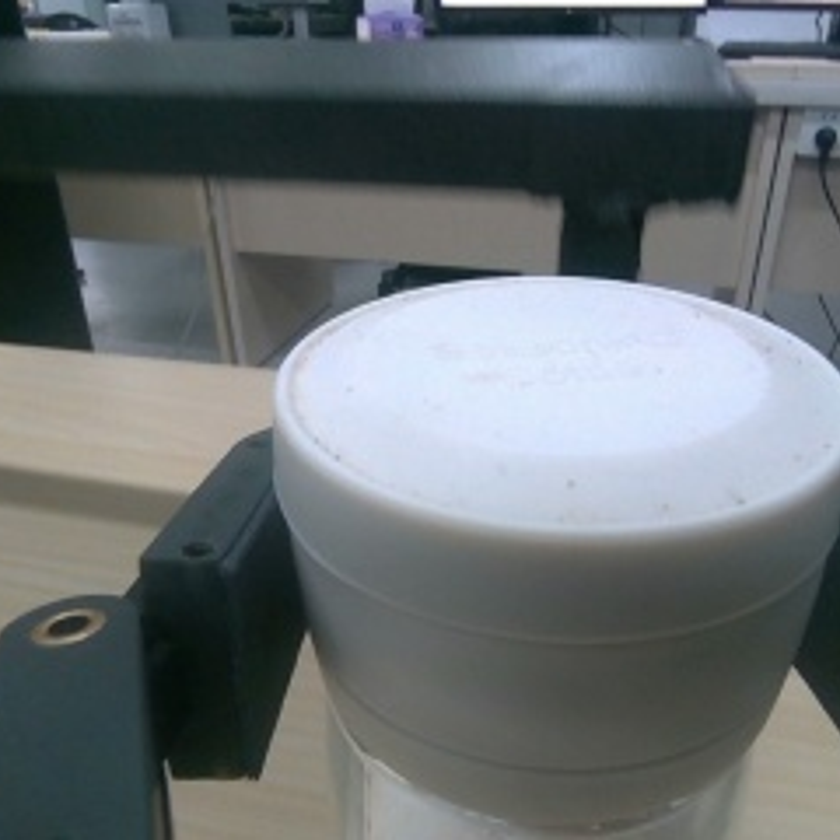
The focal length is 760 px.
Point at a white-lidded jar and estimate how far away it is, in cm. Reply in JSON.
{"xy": [565, 446], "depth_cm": 6.4}
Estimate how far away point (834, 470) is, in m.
0.062
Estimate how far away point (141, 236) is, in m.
1.810
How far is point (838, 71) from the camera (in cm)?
128.5
